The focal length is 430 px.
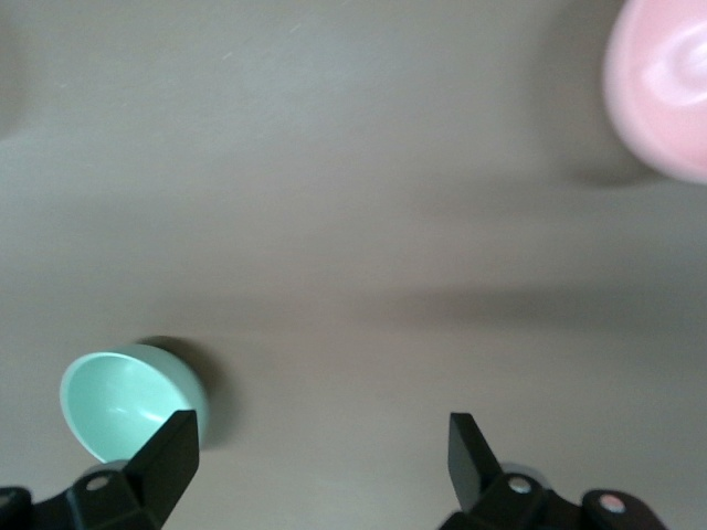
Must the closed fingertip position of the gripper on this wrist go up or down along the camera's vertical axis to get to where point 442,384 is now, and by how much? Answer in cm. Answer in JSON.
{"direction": "down", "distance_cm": 4.4}

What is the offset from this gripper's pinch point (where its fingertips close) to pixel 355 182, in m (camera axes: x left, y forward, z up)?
(-0.010, 0.170, 0.125)

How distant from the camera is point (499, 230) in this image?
32.4 centimetres

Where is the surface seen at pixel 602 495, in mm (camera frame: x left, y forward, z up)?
(-58, 99, -54)

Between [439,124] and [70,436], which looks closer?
[439,124]

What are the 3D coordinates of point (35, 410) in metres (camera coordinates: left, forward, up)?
(0.365, 0.482, -0.164)

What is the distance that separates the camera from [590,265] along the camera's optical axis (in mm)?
319

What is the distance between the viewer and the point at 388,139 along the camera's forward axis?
319mm

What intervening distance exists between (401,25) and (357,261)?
17.5 centimetres

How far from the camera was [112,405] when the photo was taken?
0.430 metres

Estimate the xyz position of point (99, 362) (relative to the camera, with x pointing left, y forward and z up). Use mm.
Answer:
(241, 398, -90)

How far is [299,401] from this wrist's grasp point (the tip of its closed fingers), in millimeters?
258

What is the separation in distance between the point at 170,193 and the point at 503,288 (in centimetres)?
28.8

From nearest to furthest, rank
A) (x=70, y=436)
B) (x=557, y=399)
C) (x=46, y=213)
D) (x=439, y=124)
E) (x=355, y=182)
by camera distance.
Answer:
(x=439, y=124)
(x=355, y=182)
(x=557, y=399)
(x=46, y=213)
(x=70, y=436)

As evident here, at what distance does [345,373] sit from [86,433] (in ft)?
0.862

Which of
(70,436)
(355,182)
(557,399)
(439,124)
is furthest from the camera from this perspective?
(70,436)

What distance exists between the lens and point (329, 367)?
0.391m

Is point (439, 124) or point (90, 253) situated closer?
point (439, 124)

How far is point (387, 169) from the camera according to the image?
326mm

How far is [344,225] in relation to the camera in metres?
0.346

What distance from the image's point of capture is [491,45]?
28.5cm

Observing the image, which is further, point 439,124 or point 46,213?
point 46,213

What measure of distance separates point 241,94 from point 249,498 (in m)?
0.409

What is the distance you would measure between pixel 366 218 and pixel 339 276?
5.5 cm

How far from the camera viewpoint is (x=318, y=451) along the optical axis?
424 millimetres

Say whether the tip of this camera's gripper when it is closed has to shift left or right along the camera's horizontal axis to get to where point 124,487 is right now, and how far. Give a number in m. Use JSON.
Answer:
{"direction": "left", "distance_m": 0.047}

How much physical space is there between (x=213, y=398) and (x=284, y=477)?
0.113 metres
